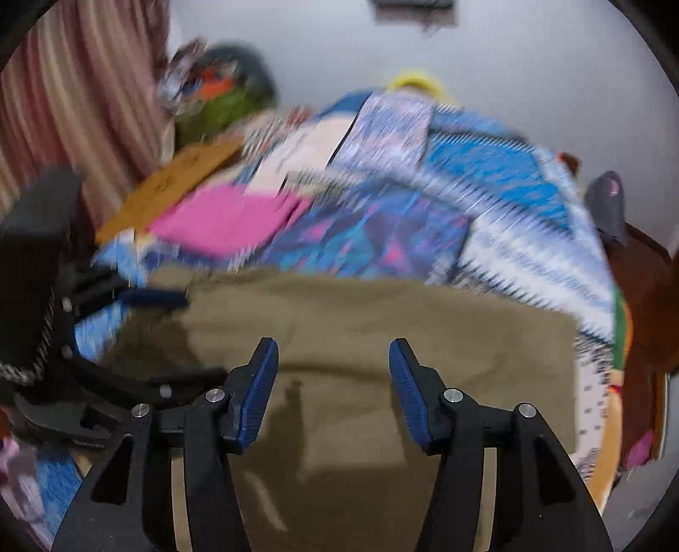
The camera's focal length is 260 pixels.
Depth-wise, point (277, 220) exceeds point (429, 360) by eight inches.
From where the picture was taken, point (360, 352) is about seven inches away.
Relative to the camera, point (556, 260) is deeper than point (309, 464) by four inches.
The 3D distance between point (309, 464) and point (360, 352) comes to three inches.
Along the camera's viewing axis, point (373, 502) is four inches out.
